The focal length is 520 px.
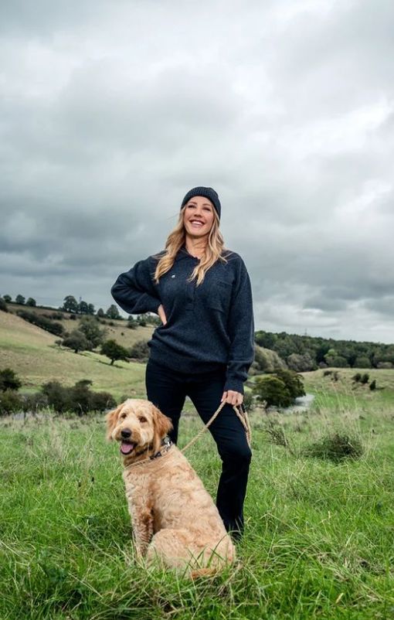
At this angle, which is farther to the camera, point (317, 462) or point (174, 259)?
point (317, 462)

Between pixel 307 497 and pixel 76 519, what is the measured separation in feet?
8.41

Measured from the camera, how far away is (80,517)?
4.70 metres

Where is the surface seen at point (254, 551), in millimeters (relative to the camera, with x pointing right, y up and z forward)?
(409, -1716, 3713)

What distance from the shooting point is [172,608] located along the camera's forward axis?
292 centimetres

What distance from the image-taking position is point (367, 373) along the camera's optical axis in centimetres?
4722

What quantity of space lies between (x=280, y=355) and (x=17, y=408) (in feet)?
152

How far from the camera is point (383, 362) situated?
61.0 m

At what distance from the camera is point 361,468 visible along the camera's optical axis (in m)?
6.82

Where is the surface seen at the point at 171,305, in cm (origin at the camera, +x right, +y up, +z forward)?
(-23, 4, 465)

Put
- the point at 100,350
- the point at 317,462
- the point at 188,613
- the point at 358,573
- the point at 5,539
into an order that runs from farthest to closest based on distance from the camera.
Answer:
the point at 100,350 → the point at 317,462 → the point at 5,539 → the point at 358,573 → the point at 188,613

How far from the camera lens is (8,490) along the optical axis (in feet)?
20.0

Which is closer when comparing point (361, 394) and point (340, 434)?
point (340, 434)

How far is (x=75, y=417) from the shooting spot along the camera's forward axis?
21.8 m

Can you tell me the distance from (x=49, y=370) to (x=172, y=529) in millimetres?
53698

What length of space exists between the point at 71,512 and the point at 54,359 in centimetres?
5494

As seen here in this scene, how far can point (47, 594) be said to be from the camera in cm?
315

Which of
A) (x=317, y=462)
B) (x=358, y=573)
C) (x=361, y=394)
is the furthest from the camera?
(x=361, y=394)

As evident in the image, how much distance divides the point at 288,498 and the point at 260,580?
2.55 meters

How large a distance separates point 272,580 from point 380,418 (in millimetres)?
15564

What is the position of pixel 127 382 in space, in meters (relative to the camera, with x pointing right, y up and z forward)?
(-7.20, -7.44, 53.78)

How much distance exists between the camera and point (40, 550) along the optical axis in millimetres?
3912
